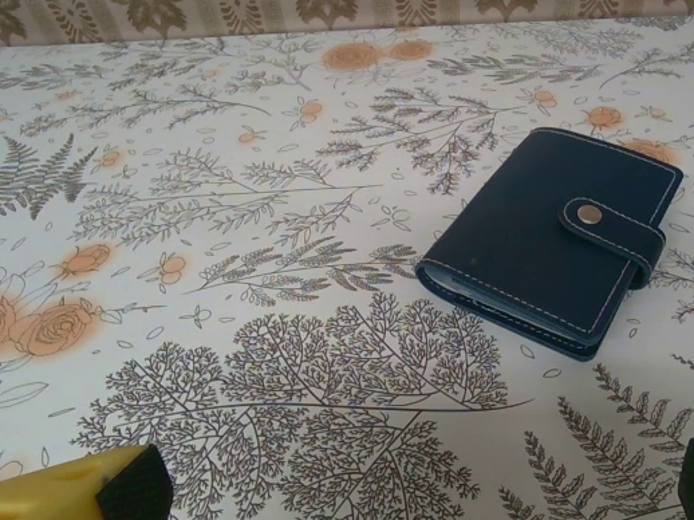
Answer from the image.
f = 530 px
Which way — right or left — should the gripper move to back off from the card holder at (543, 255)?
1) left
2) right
1
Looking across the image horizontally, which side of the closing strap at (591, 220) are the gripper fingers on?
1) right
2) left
2
